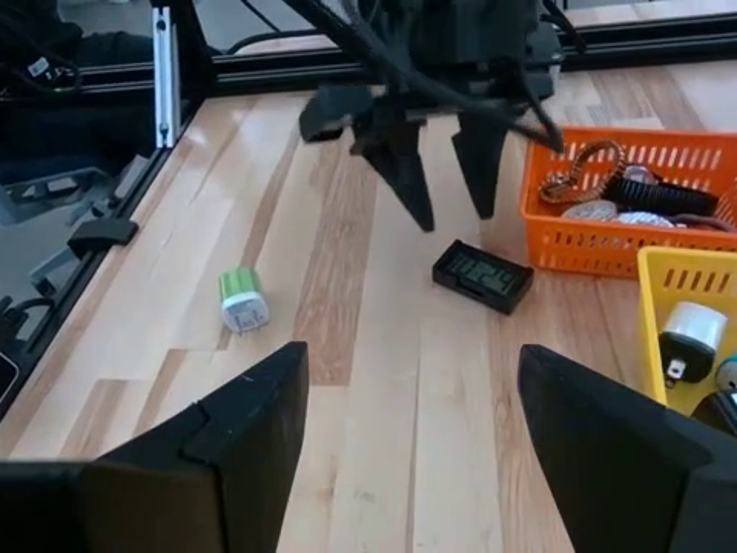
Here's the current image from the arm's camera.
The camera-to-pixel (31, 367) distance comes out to 35.2 cm.
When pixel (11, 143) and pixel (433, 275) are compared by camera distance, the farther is pixel (11, 143).
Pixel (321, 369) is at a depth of 32.5 cm.
